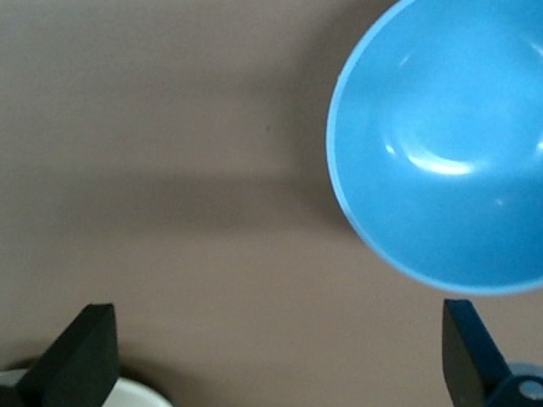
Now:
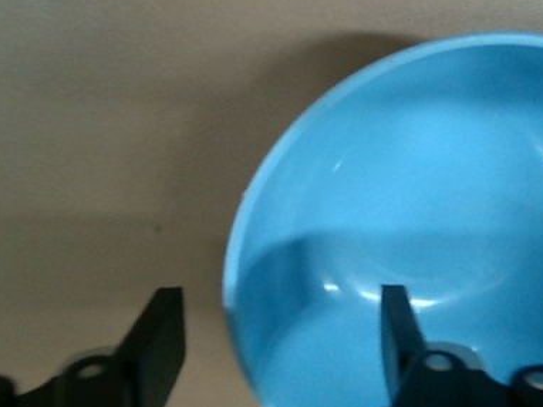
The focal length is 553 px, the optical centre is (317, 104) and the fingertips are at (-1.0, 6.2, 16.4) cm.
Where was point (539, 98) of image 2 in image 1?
[536, 12]
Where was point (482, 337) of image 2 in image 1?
[502, 191]
